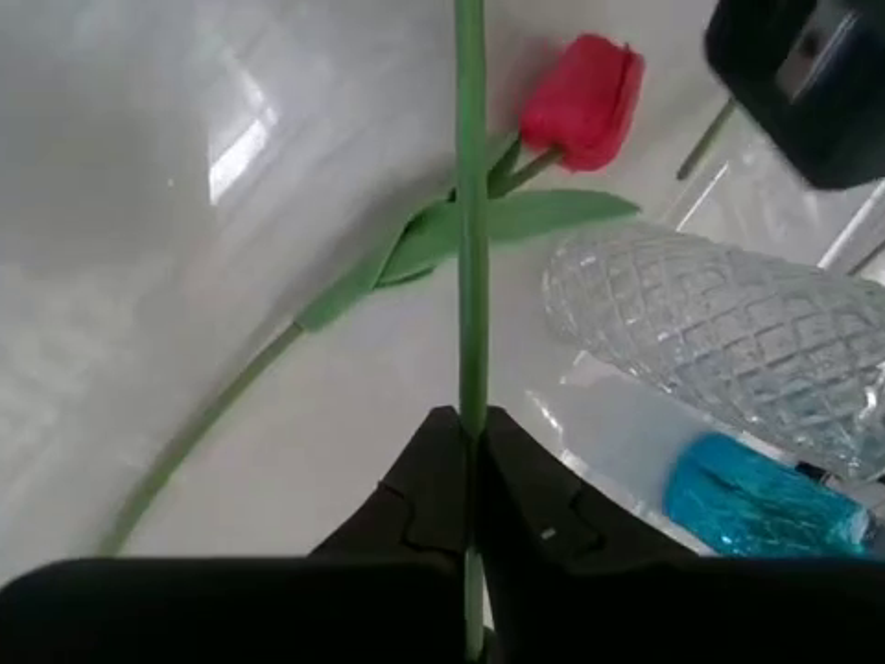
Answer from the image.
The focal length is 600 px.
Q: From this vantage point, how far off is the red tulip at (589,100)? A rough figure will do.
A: 7 in.
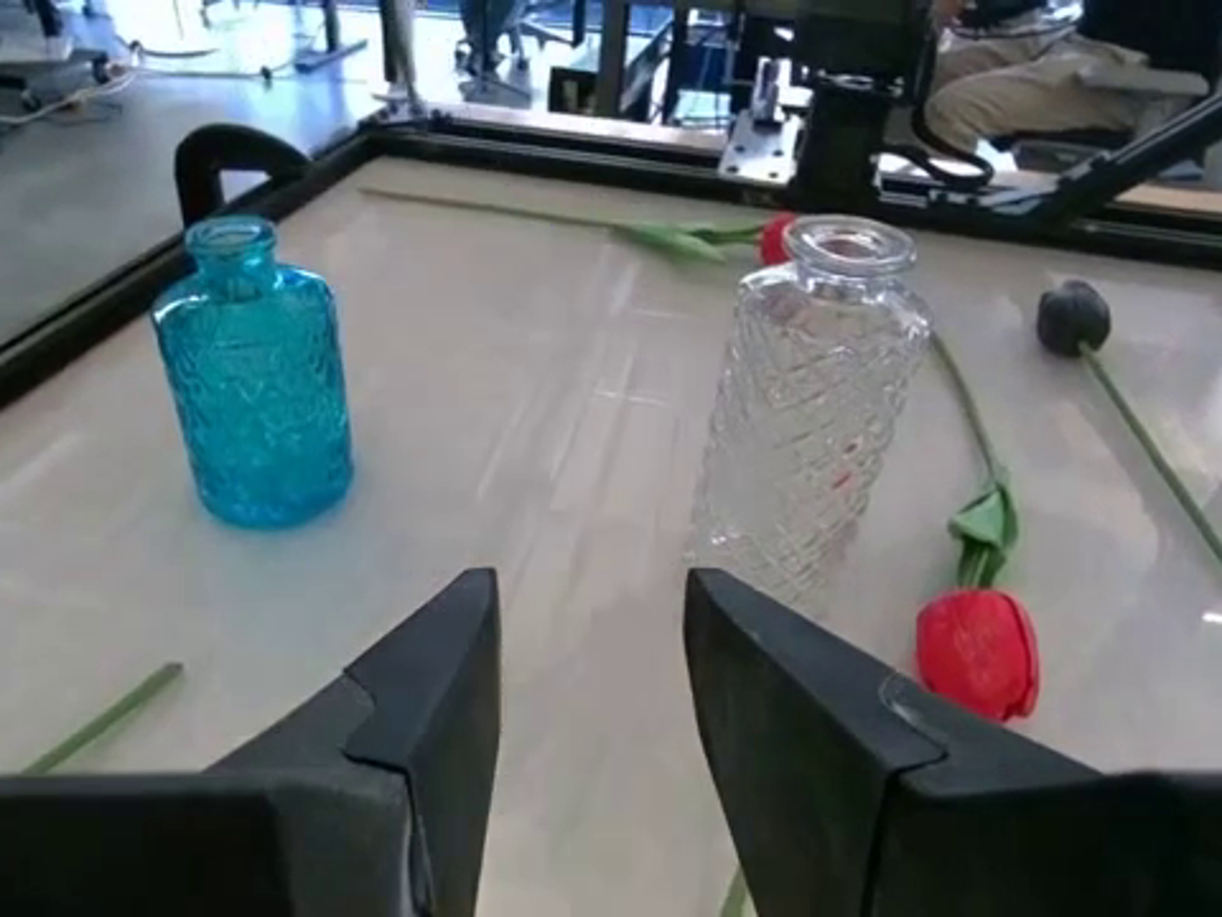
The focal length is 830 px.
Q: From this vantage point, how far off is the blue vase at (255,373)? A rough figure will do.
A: 11 in.
